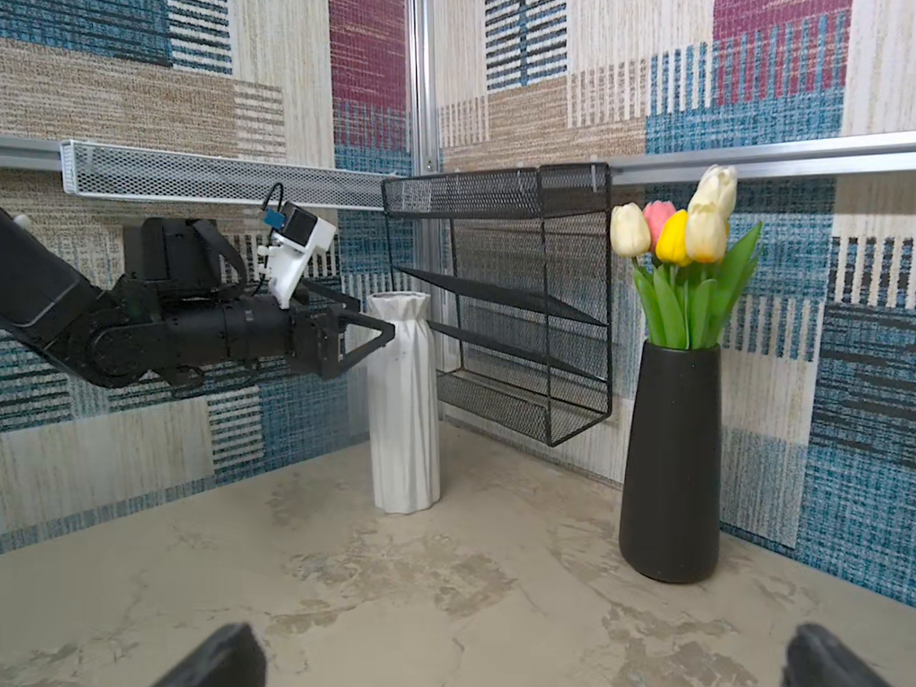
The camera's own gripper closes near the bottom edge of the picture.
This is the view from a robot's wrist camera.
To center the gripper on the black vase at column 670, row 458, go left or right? Right!
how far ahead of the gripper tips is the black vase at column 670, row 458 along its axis About 349 mm along the axis.
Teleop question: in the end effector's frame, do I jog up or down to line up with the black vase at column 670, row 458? The gripper should go down.
